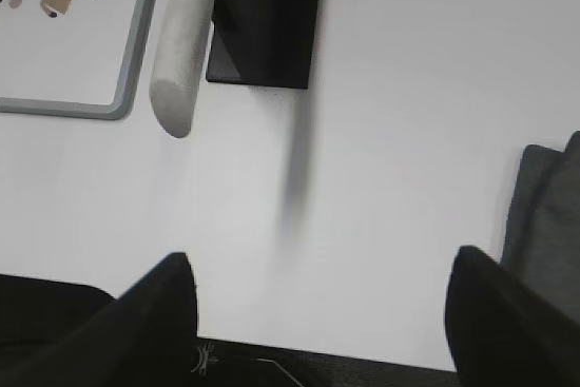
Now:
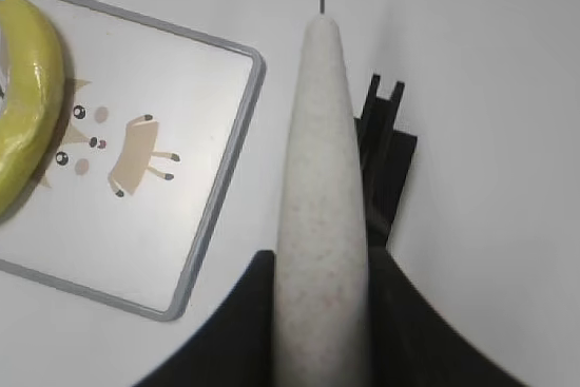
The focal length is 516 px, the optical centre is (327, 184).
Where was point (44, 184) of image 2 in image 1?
out of view
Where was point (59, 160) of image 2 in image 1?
out of view
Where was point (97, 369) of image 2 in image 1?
[51, 178]
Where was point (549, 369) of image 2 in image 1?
[507, 81]
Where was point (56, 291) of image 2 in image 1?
[3, 116]
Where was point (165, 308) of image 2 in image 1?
[108, 102]
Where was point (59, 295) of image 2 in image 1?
[7, 119]
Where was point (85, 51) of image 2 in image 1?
out of view
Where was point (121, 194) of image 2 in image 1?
[54, 15]
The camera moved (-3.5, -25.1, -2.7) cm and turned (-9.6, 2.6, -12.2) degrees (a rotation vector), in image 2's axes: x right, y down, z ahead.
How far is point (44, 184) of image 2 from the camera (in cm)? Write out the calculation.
In image 1: out of view, so can't triangulate
Depth by eye ≈ 39.9 cm
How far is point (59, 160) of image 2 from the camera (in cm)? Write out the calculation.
In image 1: out of view, so can't triangulate
Depth by eye ≈ 40.0 cm
